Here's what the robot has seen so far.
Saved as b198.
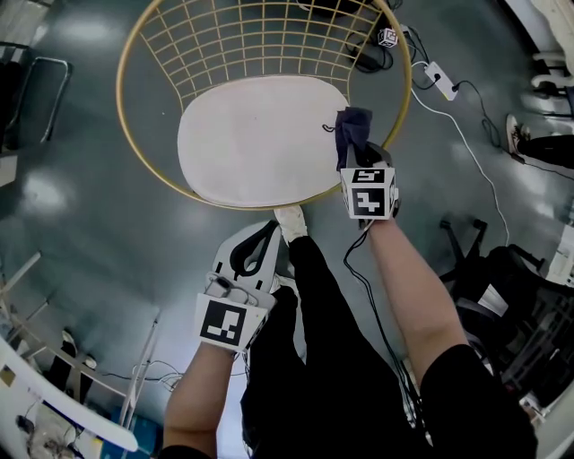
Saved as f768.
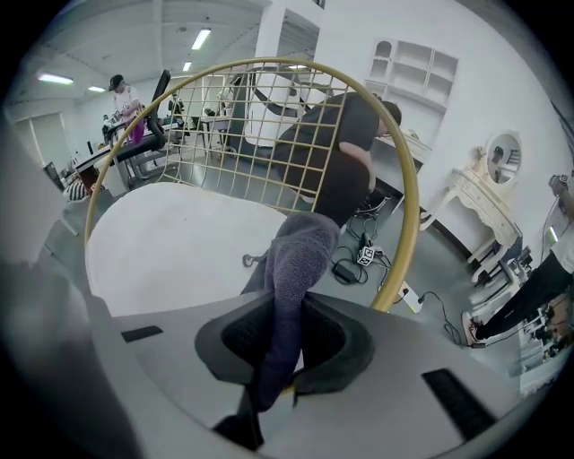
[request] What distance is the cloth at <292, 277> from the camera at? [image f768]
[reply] The cloth at <292, 277> sits about 0.080 m away.
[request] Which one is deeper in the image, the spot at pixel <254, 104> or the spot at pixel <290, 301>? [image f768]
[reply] The farther one is the spot at pixel <254, 104>.
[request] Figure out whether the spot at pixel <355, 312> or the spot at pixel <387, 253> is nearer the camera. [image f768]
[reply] That's the spot at pixel <355, 312>.
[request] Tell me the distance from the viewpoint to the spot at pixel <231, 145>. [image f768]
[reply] Estimated at 1.528 m.
